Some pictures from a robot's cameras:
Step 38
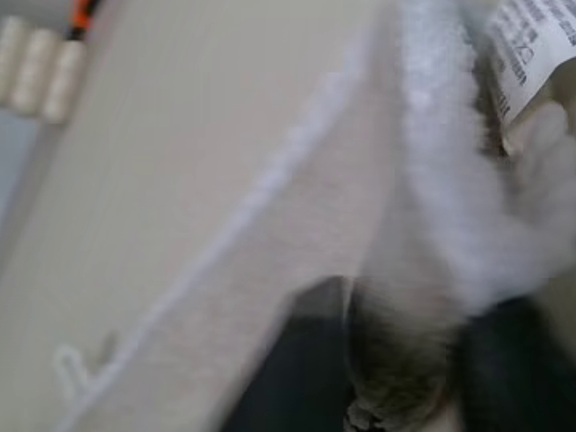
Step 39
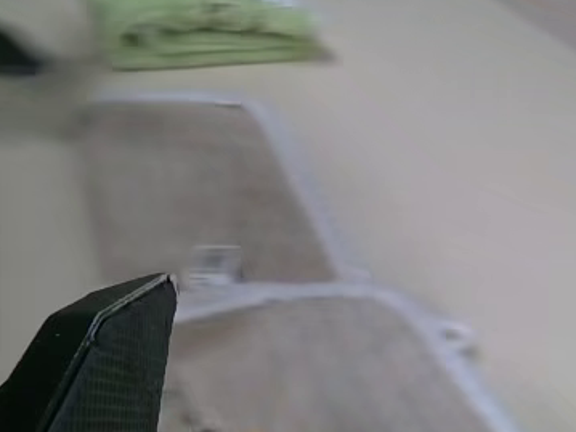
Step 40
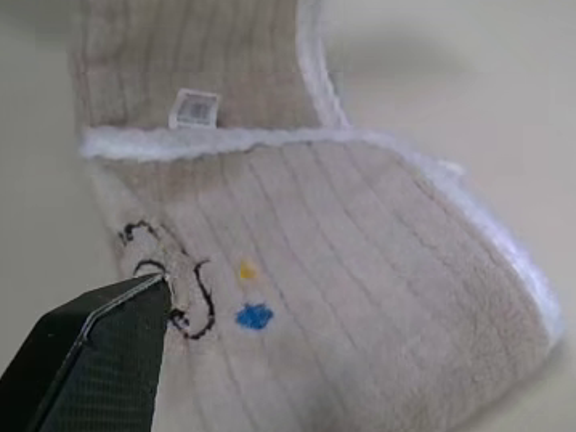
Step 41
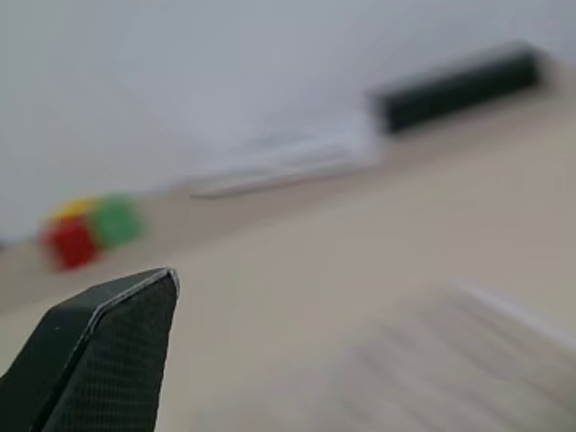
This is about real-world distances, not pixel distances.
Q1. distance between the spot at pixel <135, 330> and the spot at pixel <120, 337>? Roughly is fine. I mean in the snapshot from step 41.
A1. 5 millimetres

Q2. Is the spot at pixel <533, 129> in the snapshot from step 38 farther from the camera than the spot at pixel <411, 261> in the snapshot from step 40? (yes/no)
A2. no

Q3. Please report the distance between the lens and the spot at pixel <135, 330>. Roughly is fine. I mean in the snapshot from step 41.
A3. 84 millimetres

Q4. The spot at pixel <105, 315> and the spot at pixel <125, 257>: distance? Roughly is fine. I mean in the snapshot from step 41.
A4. 571 millimetres

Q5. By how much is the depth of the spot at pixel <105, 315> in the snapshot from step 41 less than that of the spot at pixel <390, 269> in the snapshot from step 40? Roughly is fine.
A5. 125 millimetres

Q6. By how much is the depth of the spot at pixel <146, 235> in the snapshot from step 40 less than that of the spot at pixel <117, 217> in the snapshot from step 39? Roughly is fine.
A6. 95 millimetres

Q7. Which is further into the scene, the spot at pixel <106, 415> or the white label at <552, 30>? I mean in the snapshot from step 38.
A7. the spot at pixel <106, 415>

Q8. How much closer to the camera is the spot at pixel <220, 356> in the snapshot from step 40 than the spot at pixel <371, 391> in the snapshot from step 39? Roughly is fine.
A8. 37 millimetres

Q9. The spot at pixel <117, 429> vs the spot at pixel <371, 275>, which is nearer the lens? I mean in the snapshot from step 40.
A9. the spot at pixel <117, 429>

